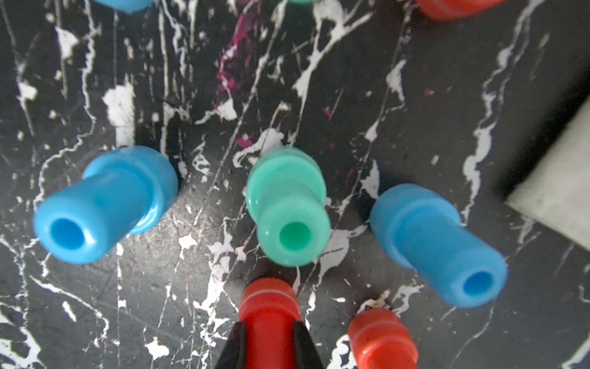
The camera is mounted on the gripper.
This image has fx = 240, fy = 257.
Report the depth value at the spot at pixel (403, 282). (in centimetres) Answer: Around 11 centimetres.
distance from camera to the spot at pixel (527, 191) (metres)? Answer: 0.10 metres from the camera.
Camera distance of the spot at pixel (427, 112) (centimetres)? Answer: The camera is 9 centimetres from the spot at pixel (427, 112).
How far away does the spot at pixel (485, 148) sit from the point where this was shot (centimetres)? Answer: Around 10 centimetres.
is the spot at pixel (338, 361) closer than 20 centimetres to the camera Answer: yep
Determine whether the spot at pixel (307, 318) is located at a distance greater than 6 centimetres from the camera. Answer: yep
